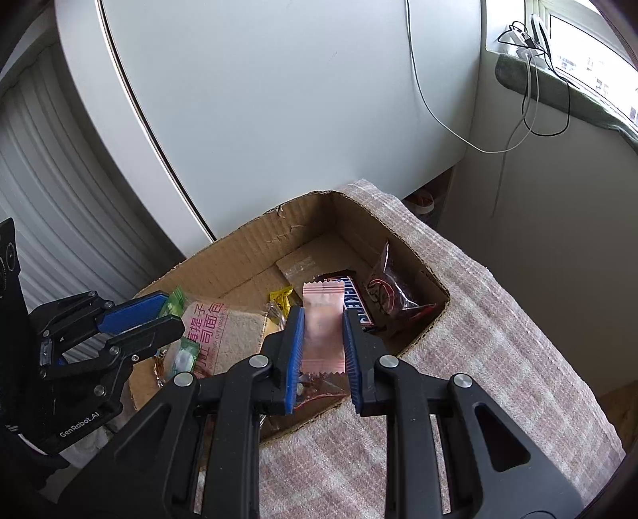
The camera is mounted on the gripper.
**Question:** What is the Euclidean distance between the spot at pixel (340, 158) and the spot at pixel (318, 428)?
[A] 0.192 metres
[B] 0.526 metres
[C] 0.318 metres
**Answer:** [C]

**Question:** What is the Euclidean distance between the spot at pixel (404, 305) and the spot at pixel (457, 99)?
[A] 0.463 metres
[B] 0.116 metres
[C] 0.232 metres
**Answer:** [A]

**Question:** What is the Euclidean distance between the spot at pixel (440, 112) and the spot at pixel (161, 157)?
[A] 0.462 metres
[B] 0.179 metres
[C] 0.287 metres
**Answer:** [A]

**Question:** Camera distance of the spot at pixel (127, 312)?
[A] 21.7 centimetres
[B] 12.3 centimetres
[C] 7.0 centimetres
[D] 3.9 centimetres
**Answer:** [B]

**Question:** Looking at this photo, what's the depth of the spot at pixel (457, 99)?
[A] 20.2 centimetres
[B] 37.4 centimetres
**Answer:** [B]

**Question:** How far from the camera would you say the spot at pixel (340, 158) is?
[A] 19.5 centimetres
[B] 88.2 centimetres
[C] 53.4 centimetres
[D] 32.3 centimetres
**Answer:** [D]

